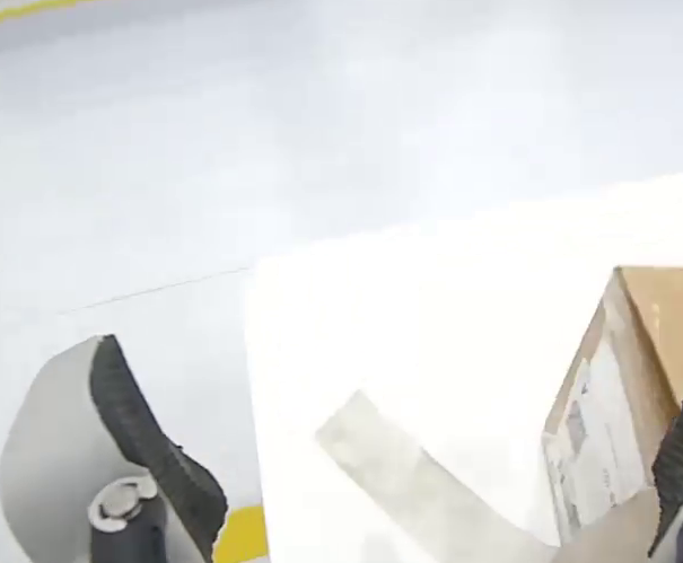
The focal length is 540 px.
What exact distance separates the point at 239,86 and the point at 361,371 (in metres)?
1.703

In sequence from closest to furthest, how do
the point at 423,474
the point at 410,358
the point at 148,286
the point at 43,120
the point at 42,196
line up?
the point at 423,474
the point at 410,358
the point at 148,286
the point at 42,196
the point at 43,120

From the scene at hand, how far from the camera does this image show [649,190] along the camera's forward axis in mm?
471

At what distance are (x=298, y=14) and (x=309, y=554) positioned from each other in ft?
7.218

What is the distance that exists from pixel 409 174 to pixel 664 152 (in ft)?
2.376

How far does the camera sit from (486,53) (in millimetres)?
1860

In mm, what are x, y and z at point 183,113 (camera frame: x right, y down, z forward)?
(-489, -520, 1838)

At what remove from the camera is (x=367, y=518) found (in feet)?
1.029

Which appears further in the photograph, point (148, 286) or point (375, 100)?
point (375, 100)

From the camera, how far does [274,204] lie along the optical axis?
4.959 feet

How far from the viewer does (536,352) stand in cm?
37.5

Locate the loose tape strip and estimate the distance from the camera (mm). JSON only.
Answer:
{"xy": [439, 501], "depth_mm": 312}

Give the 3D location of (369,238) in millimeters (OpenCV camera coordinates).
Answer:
(24, -35, 465)

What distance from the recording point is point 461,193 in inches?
57.08

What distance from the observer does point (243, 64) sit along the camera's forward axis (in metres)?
1.985

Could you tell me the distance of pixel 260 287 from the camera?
0.449 metres

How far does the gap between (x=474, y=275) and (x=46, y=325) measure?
1.227 metres

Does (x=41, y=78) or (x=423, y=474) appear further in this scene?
(x=41, y=78)
